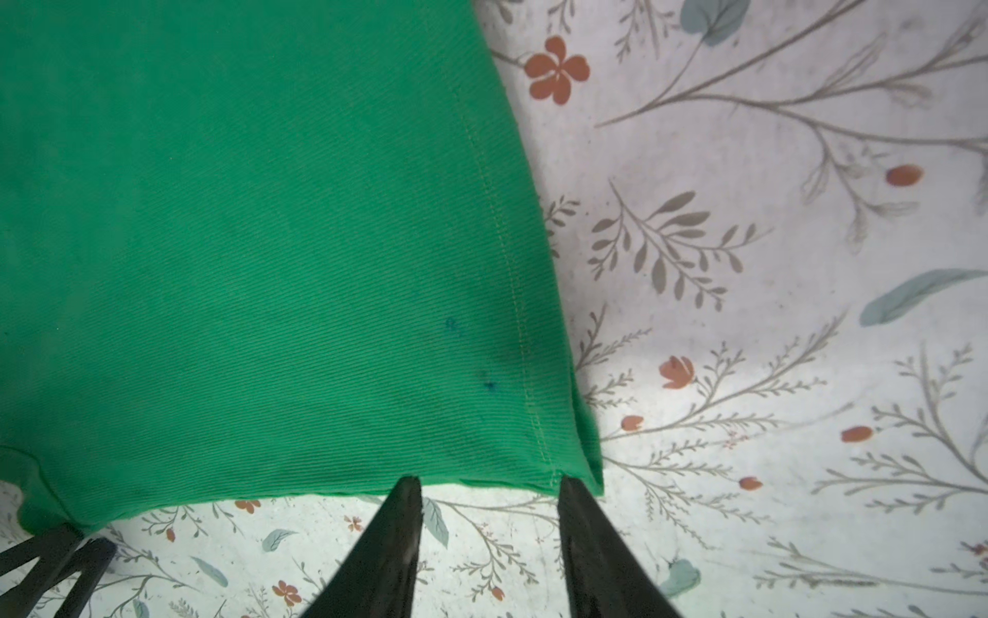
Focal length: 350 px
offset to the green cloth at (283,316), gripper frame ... 84 mm to the left, 18 mm up, 63 mm forward.
